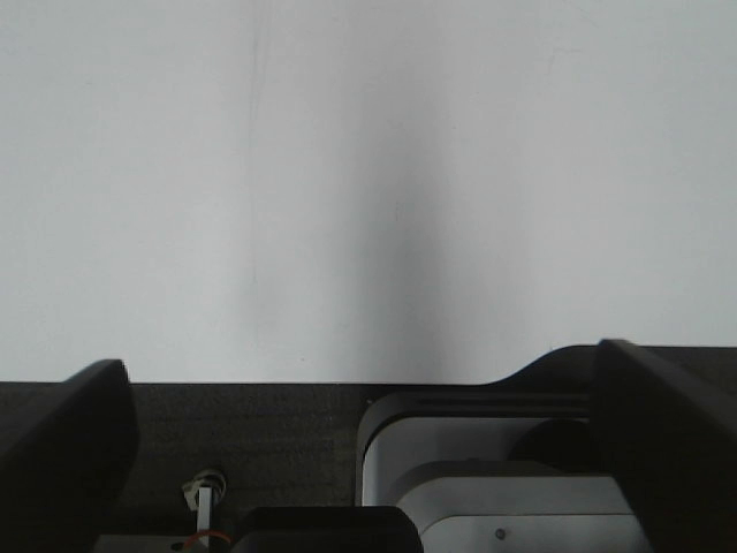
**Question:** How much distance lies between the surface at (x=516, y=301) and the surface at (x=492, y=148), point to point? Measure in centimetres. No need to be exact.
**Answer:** 9 centimetres

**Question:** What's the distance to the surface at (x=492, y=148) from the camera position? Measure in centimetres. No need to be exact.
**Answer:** 33 centimetres

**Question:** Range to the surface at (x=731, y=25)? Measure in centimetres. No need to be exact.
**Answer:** 34 centimetres

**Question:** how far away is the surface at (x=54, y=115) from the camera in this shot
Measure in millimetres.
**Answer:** 311 millimetres

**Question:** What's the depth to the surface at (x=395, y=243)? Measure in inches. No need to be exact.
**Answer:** 13 inches

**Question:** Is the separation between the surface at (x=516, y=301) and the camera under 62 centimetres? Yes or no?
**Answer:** yes

